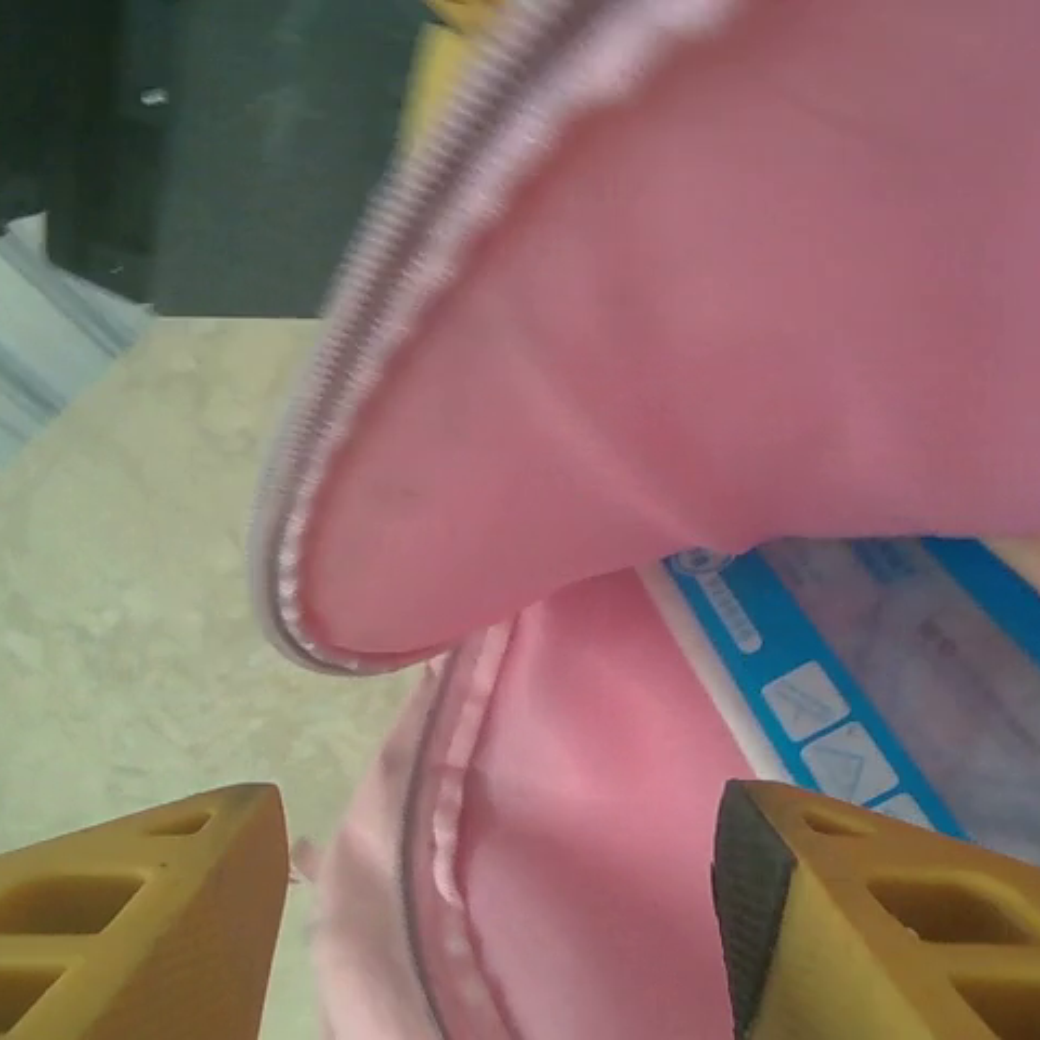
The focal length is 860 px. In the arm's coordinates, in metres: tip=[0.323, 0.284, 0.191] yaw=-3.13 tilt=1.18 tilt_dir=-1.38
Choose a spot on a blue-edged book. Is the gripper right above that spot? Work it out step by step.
Blue-edged book: at (895, 672)
Where the gripper would land: (780, 1036)
Offset right in the image ~ 0.050 m
Offset up in the image ~ 0.070 m
Image right, in the arm's axes = (cos(yaw), sin(yaw)) = (cos(-3.13), sin(-3.13)) = (-1.000, -0.012)
Image up, in the arm's axes = (-sin(yaw), cos(yaw)) = (0.012, -1.000)
Move = offset right * image right + offset up * image up = 0.050 * (-1.000, -0.012) + 0.070 * (0.012, -1.000) = (-0.049, -0.071) m
New position = tip + move = (0.323, 0.284) + (-0.049, -0.071) = (0.274, 0.213) m
Distance to move = sqrt((-0.049)**2 + (-0.071)**2) = 0.086 m
Lined up (within 0.02 m)? 0.086 >= 0.02, so no
